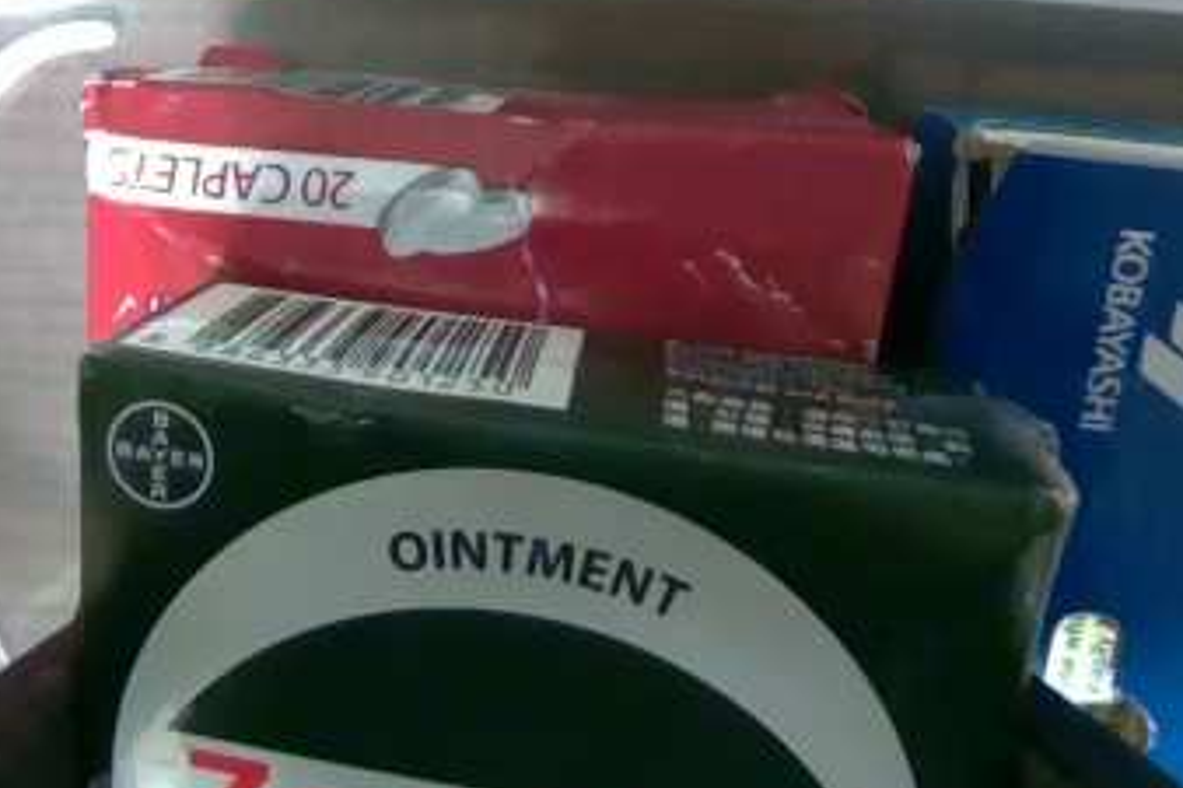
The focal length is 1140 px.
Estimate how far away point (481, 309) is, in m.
0.094
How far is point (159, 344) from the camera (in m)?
0.077
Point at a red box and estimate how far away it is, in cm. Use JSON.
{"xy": [691, 222], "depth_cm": 9.1}
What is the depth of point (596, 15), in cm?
12.3
